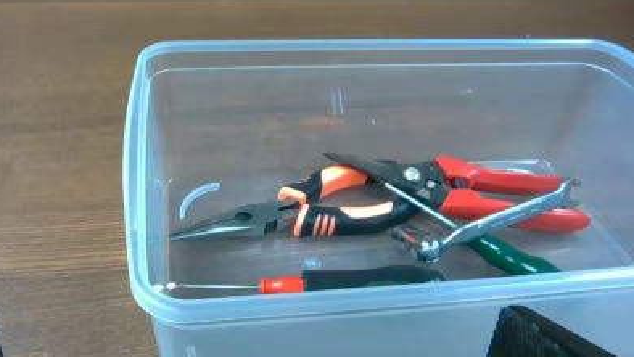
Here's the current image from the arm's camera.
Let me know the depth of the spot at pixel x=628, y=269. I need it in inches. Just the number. 8.4
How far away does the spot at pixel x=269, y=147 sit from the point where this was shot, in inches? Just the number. 13.8
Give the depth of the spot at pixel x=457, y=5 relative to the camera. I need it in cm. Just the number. 65.0
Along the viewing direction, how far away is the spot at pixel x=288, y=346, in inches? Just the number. 7.7
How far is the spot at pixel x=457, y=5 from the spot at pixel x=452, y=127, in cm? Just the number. 33.2
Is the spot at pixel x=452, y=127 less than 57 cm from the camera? yes
